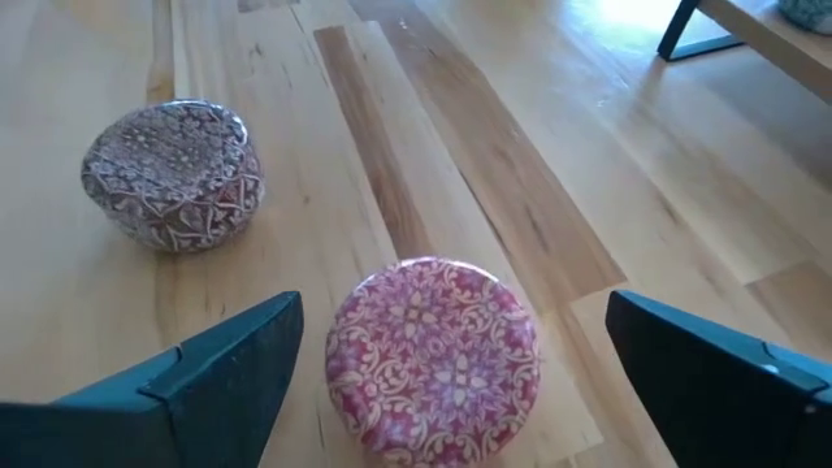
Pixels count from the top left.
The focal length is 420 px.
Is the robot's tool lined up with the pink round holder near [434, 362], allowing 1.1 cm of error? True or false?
false

